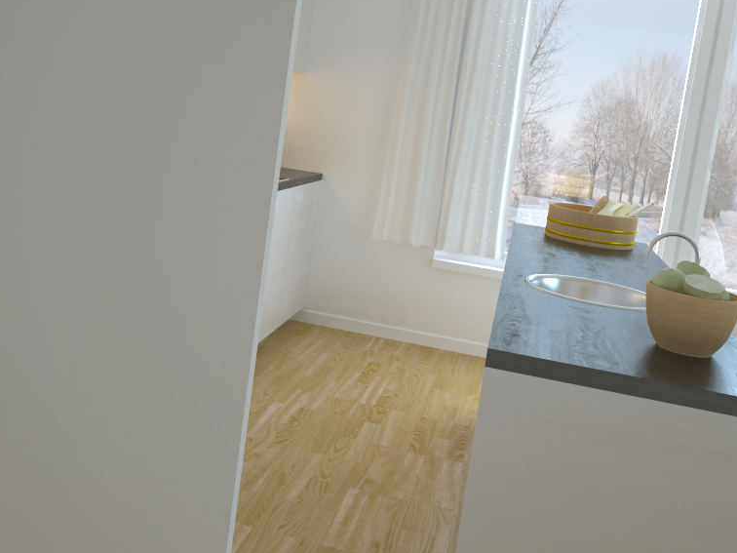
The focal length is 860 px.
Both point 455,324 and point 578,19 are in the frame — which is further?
point 455,324

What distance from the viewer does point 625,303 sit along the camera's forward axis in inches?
109

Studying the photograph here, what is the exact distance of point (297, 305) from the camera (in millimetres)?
5303

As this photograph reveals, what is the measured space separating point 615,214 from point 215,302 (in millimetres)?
3207

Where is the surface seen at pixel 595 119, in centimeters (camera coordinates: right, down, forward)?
(132, -92, 506)

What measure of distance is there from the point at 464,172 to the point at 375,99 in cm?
70

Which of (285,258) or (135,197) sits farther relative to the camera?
(285,258)

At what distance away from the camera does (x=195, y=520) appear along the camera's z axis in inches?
39.5

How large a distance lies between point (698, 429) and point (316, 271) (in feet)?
12.5

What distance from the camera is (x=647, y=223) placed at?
5.11 meters

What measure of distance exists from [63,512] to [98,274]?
291 millimetres

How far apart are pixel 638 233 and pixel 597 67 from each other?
99 centimetres

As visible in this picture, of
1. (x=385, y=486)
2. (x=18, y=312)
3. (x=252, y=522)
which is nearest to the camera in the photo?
(x=18, y=312)

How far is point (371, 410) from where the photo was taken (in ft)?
13.6

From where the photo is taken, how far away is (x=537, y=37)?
5.04 metres

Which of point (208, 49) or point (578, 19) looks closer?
point (208, 49)

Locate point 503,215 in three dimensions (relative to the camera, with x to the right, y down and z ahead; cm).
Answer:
(79, -36, 511)

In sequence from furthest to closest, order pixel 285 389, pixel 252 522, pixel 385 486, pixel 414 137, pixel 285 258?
pixel 414 137
pixel 285 258
pixel 285 389
pixel 385 486
pixel 252 522

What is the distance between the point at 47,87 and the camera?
950mm

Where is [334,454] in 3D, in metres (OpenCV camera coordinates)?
(-0.14, 0.72, 3.57)

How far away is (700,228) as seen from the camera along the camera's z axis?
5.05 metres

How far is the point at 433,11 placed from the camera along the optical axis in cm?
498

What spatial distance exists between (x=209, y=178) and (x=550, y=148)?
444 centimetres
